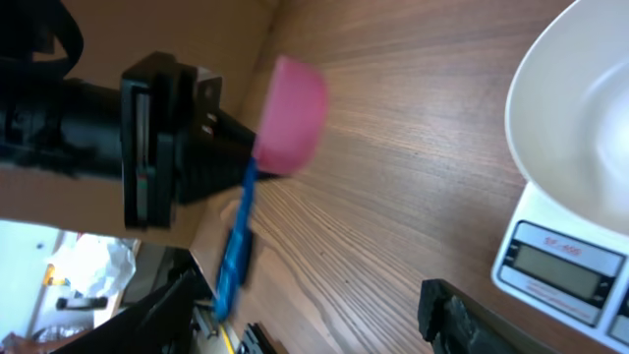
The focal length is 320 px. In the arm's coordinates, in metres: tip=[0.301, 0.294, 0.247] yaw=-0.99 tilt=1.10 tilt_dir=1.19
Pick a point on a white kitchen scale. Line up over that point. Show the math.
White kitchen scale: at (560, 269)
Where the gripper would land: (544, 302)
Gap right in the picture ≈ 0.016 m
Gap up in the picture ≈ 0.023 m
Picture right, in the arm's axes = (cos(yaw), sin(yaw)) = (cos(-0.99), sin(-0.99)) = (0.549, -0.836)
Picture up, in the arm's axes = (-sin(yaw), cos(yaw)) = (0.836, 0.549)
Move = gap right × picture right + gap up × picture up = 0.016 × (0.549, -0.836) + 0.023 × (0.836, 0.549) = (0.028, -0.001) m
New position = tip + move = (0.301, 0.294) + (0.028, -0.001) = (0.329, 0.293) m
Distance to move = √(0.028² + (-0.001)²) = 0.028 m
Lined up to begin with (within 0.02 m)? 0.028 ≥ 0.02, so no
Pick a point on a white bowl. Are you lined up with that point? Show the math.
White bowl: at (566, 117)
Where the gripper would land: (544, 302)
Gap right in the picture ≈ 0.053 m
Gap up in the picture ≈ 0.126 m
Picture right, in the arm's axes = (cos(yaw), sin(yaw)) = (cos(-0.99), sin(-0.99)) = (0.549, -0.836)
Picture up, in the arm's axes = (-sin(yaw), cos(yaw)) = (0.836, 0.549)
Move = gap right × picture right + gap up × picture up = 0.053 × (0.549, -0.836) + 0.126 × (0.836, 0.549) = (0.134, 0.025) m
New position = tip + move = (0.301, 0.294) + (0.134, 0.025) = (0.435, 0.319) m
Distance to move = √(0.134² + 0.025²) = 0.136 m
Lined up (within 0.02 m)? 0.136 ≥ 0.02, so no
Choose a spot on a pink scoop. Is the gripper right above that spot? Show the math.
Pink scoop: at (296, 106)
Where the gripper would land: (544, 302)
Gap right in the picture ≈ -0.044 m
Gap up in the picture ≈ 0.102 m
Picture right, in the arm's axes = (cos(yaw), sin(yaw)) = (cos(-0.99), sin(-0.99)) = (0.549, -0.836)
Picture up, in the arm's axes = (-sin(yaw), cos(yaw)) = (0.836, 0.549)
Move = gap right × picture right + gap up × picture up = -0.044 × (0.549, -0.836) + 0.102 × (0.836, 0.549) = (0.061, 0.093) m
New position = tip + move = (0.301, 0.294) + (0.061, 0.093) = (0.362, 0.387) m
Distance to move = √(0.061² + 0.093²) = 0.111 m
Lined up (within 0.02 m)? 0.111 ≥ 0.02, so no
